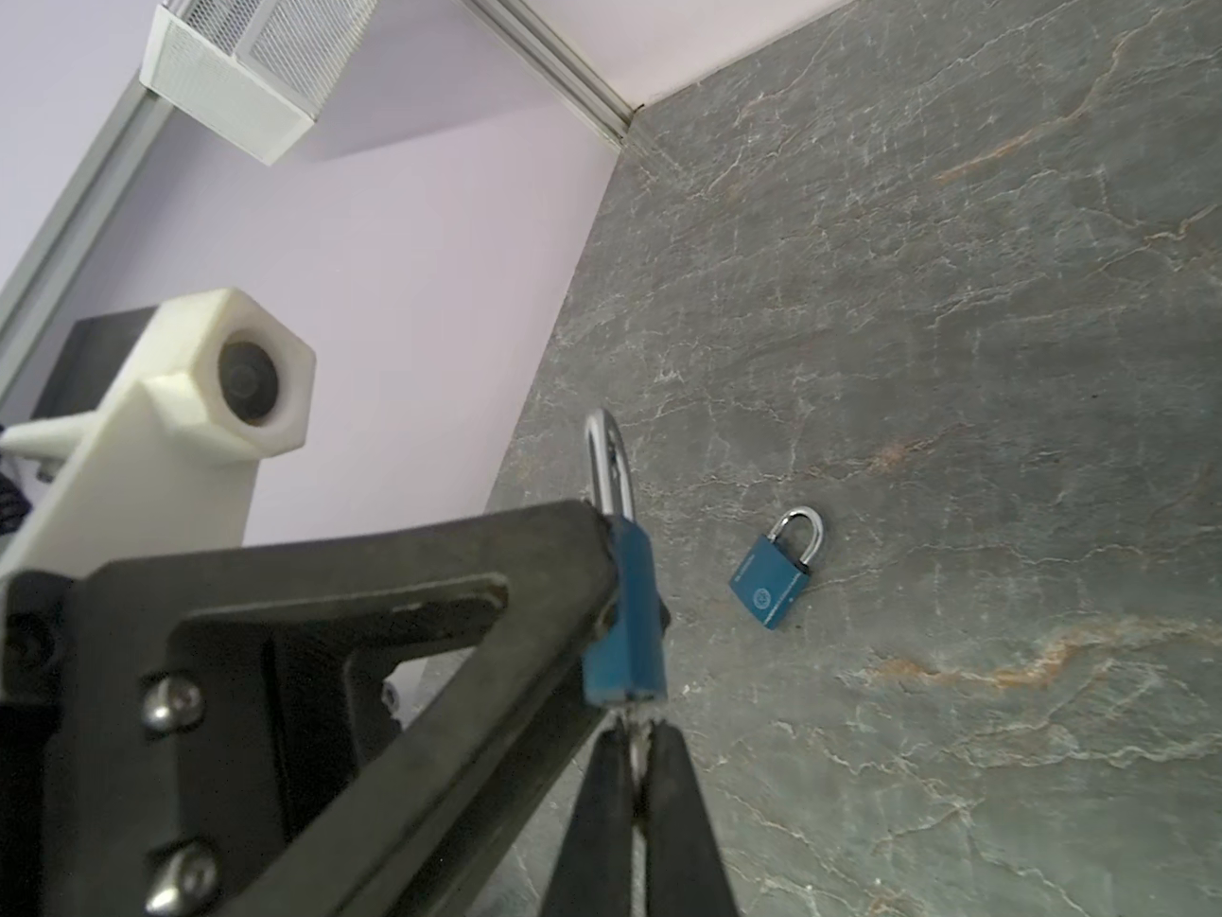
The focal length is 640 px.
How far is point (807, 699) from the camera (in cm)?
32.2
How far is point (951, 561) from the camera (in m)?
0.296
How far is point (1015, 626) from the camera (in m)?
0.268
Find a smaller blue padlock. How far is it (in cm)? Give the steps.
Position in the image: (771, 578)
Edge pixels: (748, 609), (817, 512)
Size in the image = √((817 - 748)² + (609 - 512)²) = 119 px
Real size ≈ 6.4 cm
Distance = focal length × real size / size in the image = 640 × 6.4 / 119 = 34.4 cm
